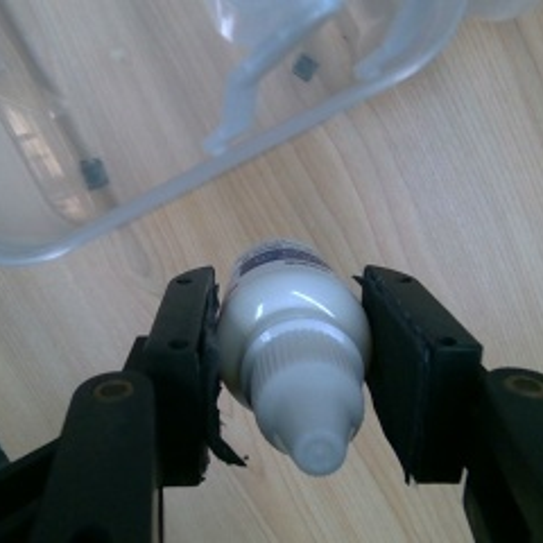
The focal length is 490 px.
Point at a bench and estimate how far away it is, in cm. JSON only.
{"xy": [503, 179], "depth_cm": 26.0}
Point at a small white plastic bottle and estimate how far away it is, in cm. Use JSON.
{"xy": [290, 340], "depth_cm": 7.7}
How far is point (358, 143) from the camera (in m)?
0.254
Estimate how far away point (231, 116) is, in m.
0.248
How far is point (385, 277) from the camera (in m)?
0.095
